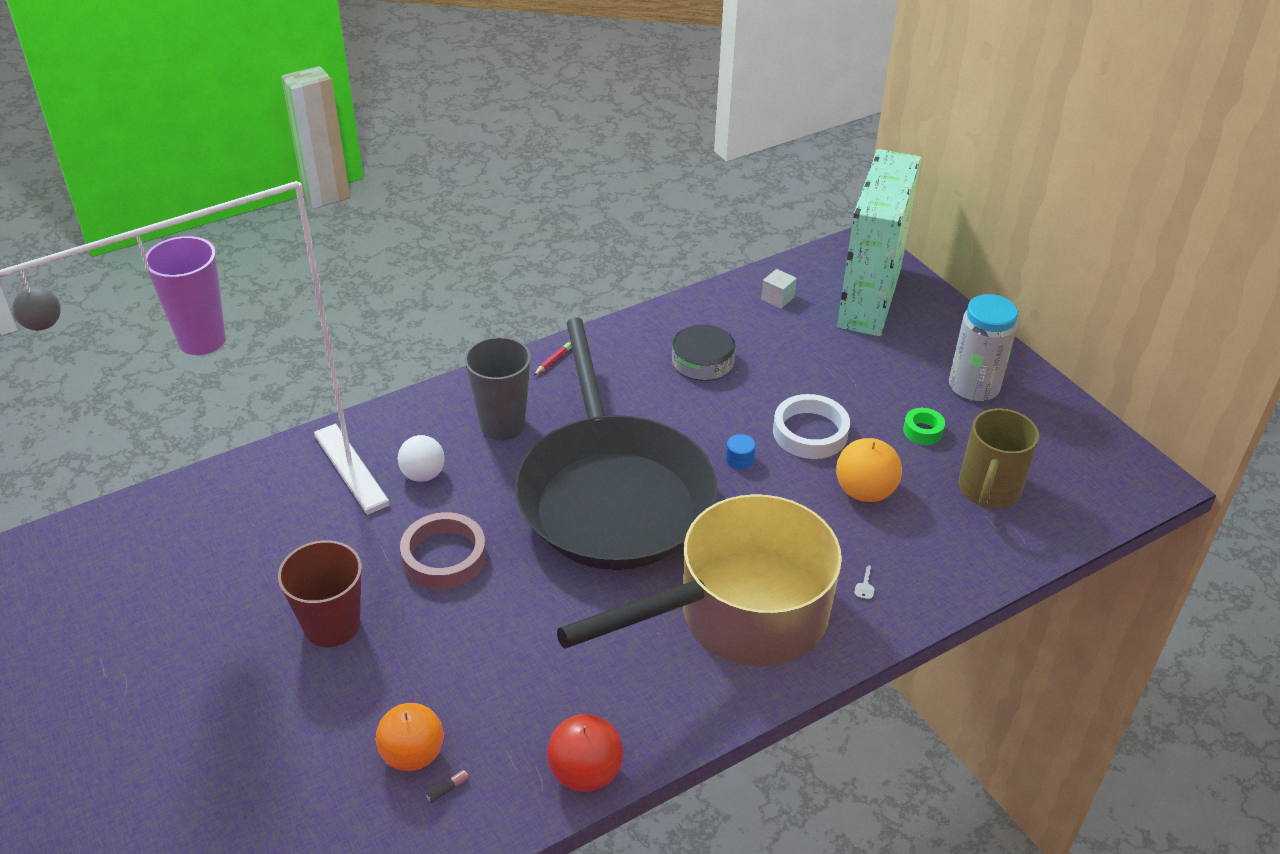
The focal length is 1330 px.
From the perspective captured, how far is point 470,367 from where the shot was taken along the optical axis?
164.9 cm

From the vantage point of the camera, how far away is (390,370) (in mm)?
3156

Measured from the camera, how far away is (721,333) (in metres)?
1.800

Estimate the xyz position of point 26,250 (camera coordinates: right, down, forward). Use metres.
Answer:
(-1.611, -0.464, 3.484)

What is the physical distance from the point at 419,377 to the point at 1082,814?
1.754m

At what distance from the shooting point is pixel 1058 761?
213.0cm

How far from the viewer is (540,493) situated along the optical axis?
63.54 inches

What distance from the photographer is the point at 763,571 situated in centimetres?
153.2

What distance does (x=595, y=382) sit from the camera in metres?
1.696

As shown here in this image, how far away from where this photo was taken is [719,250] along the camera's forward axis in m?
3.534

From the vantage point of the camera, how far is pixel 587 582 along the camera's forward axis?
4.989ft

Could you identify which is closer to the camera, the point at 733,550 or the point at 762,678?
the point at 762,678

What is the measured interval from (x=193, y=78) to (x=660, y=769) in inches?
101.72

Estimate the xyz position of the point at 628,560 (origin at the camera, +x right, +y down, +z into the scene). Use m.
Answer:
(-0.013, 0.150, 1.494)

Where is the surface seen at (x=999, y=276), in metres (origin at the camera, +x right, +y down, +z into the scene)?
(0.501, -0.210, 1.847)

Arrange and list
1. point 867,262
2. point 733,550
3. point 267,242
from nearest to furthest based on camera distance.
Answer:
point 733,550, point 867,262, point 267,242

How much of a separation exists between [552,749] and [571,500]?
386 millimetres

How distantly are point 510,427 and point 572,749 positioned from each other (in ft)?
1.676

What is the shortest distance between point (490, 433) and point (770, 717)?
0.530 m

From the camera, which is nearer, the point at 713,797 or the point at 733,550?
the point at 733,550

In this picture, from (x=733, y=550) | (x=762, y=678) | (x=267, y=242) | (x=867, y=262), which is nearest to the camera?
(x=762, y=678)

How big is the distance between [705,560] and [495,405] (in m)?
0.331
